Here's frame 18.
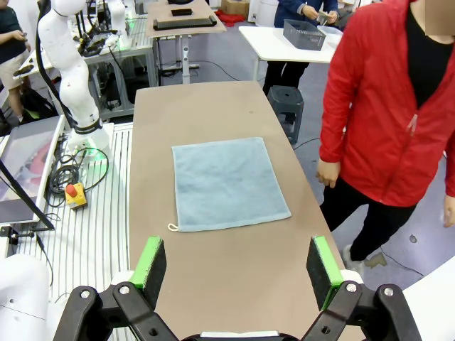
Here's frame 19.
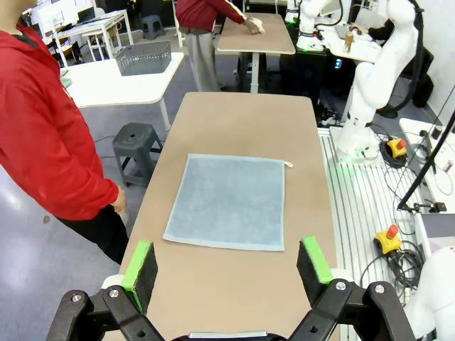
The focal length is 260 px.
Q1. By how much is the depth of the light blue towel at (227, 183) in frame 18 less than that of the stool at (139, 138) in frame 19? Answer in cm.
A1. 83.5

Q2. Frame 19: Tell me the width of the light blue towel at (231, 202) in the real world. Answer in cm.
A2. 33.5

